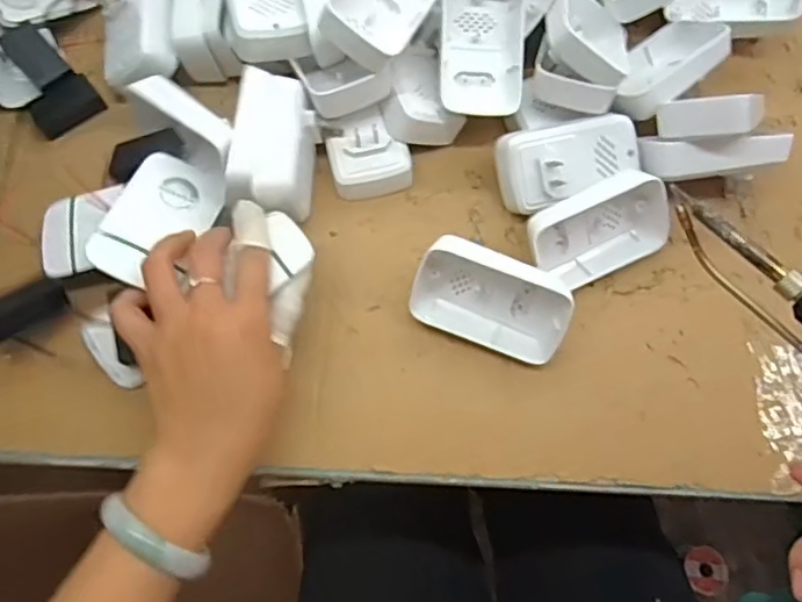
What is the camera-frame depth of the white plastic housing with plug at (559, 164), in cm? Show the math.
Edges: (497, 179), (639, 151)
True span parallel to the image plane ≈ 9.8 cm
Span in the image = sqrt((639 - 497)^2 + (179 - 151)^2) = 145 px
Focal length ≈ 650 px
Depth = focal length * true span / span in the image = 650 * 9.8 / 145 = 43.9 cm
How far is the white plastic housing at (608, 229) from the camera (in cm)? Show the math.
Edges: (534, 261), (667, 197)
True span parallel to the image plane ≈ 9.8 cm
Span in the image = sqrt((667 - 534)^2 + (261 - 197)^2) = 148 px
Depth = focal length * true span / span in the image = 650 * 9.8 / 148 = 43.0 cm
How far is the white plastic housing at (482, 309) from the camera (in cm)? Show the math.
Edges: (417, 270), (568, 329)
True span parallel to the image plane ≈ 10.3 cm
Span in the image = sqrt((568 - 417)^2 + (329 - 270)^2) = 162 px
Depth = focal length * true span / span in the image = 650 * 10.3 / 162 = 41.3 cm
